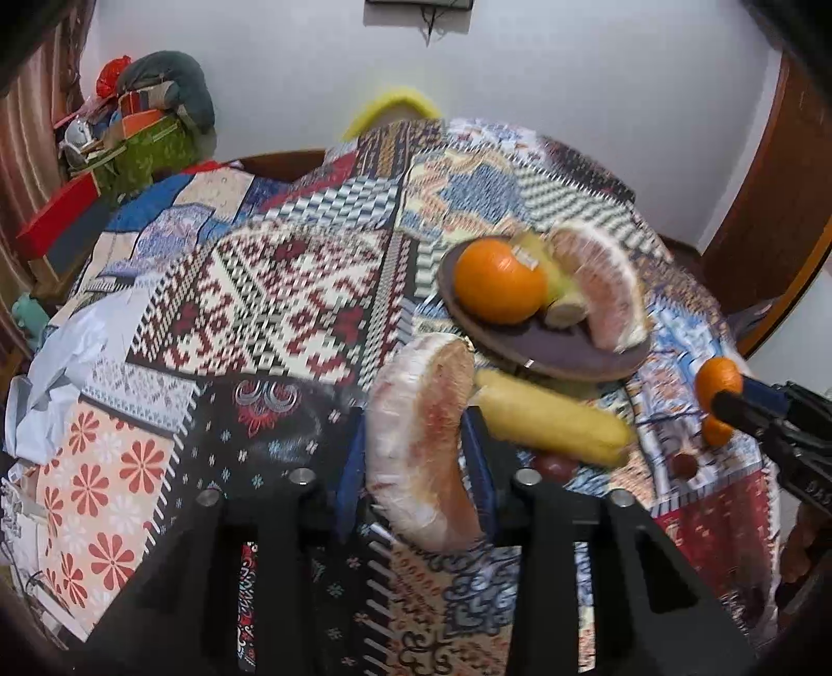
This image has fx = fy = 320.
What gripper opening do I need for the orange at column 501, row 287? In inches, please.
2.5 in

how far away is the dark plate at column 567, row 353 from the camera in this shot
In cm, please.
21.8 cm

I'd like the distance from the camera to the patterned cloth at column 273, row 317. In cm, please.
20.7 cm

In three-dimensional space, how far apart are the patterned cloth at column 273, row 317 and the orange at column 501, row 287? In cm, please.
15.5 cm

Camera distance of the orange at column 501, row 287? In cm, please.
19.8 cm

